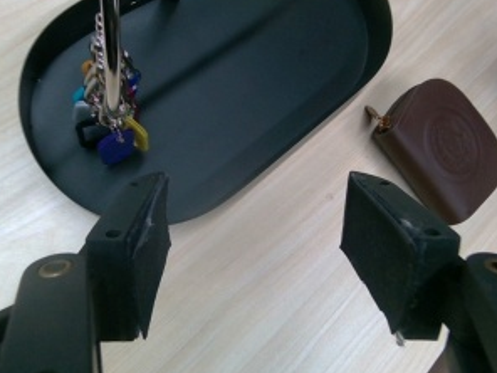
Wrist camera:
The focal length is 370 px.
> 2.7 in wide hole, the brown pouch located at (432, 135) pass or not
No
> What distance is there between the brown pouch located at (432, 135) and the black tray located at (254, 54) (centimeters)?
Close to 15.1 cm.
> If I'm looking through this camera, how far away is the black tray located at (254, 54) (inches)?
It's 11.1 in away.
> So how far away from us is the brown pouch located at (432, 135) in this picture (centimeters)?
Roughly 28.0 cm.
